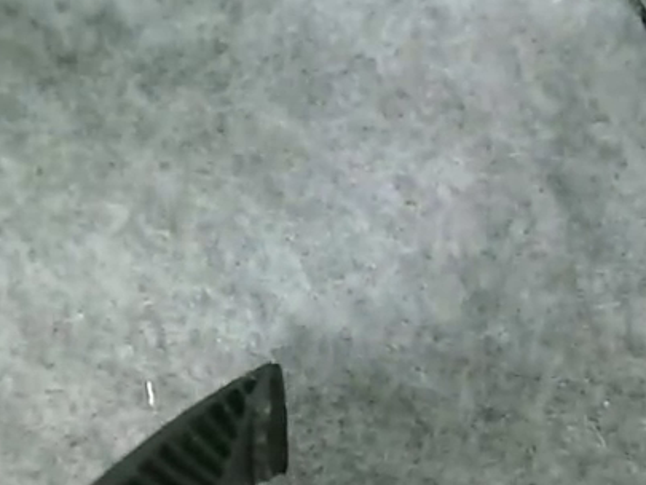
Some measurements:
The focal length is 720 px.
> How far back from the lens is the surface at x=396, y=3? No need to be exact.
around 15 cm
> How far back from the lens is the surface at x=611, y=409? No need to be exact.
around 15 cm
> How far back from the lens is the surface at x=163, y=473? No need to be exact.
around 10 cm
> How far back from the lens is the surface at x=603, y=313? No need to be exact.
around 15 cm
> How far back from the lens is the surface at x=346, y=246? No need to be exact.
around 14 cm
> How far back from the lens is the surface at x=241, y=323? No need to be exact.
around 14 cm
